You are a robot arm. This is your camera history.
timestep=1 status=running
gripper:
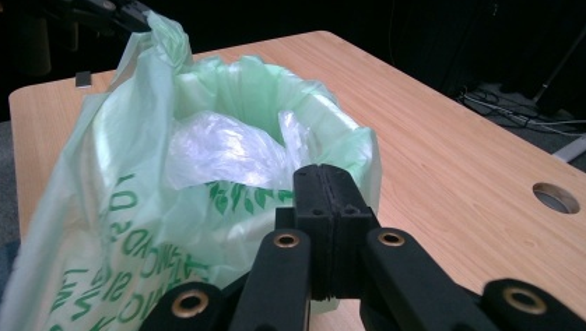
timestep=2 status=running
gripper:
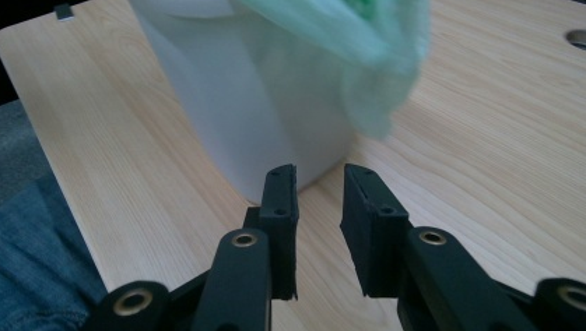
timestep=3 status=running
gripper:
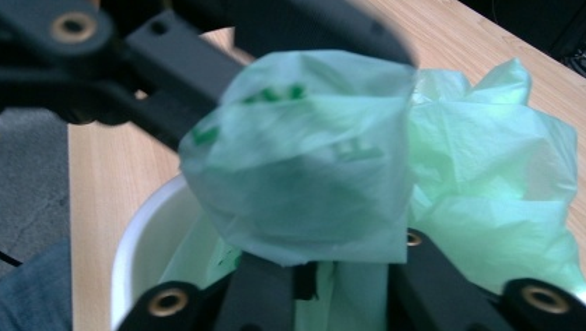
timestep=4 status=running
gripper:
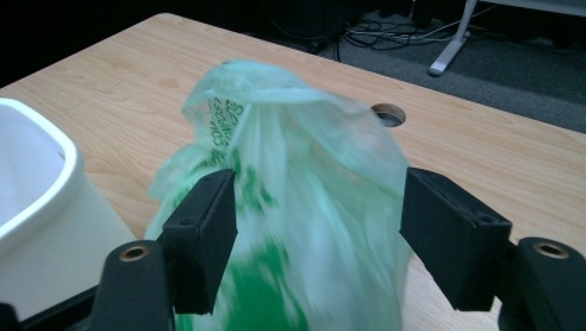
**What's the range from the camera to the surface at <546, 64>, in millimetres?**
1600mm.

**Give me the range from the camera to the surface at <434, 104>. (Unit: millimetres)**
415mm.

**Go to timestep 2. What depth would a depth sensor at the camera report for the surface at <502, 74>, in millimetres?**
310mm.

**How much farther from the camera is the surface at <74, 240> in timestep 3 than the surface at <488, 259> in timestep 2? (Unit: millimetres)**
66mm.

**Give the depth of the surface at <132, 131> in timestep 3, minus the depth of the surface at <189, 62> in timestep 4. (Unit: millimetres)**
-181mm.

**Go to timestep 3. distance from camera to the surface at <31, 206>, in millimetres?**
974mm.

